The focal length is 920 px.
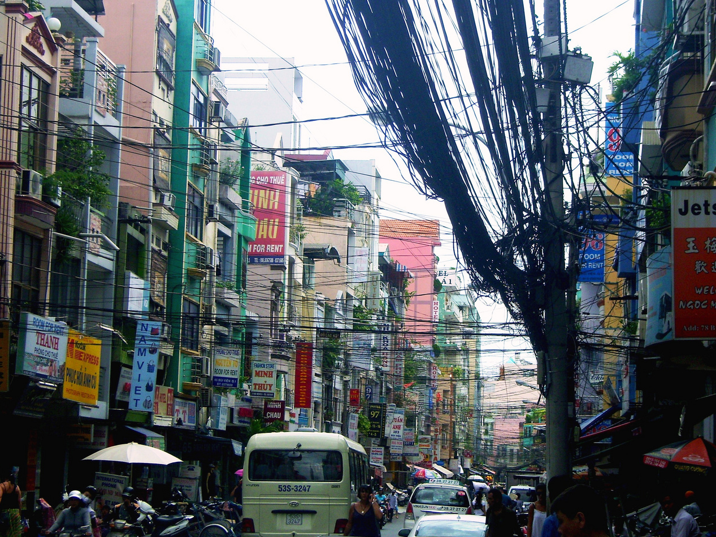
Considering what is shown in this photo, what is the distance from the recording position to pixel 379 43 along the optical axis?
25.8 ft

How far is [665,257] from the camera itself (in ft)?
61.0

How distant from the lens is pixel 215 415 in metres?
39.6

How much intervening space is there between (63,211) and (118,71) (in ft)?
19.4

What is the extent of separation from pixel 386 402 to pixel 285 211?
2981cm

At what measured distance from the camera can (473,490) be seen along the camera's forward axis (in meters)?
50.5

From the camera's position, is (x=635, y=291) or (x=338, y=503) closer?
(x=338, y=503)

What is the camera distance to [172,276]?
119 ft

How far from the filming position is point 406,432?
226ft

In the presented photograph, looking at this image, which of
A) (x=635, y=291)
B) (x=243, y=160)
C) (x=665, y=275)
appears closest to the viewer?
(x=665, y=275)

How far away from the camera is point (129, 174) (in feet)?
106

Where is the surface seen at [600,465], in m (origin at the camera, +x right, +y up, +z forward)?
(8.22, -6.66, 31.32)

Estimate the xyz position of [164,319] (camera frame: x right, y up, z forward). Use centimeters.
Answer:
(-717, -187, 3410)

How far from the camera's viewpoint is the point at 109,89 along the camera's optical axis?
28744 millimetres

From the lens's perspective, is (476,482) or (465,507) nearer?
(465,507)

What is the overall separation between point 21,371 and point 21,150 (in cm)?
548

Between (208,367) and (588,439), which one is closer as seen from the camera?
(588,439)

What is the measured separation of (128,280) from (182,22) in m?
13.3

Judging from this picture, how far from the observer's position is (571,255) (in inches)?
531

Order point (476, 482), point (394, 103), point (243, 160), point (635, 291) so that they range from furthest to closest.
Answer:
1. point (476, 482)
2. point (243, 160)
3. point (635, 291)
4. point (394, 103)

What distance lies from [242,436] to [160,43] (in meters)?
20.1

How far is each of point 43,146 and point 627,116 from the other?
55.6ft

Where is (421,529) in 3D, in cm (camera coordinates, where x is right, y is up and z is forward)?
(99, -408, 1442)
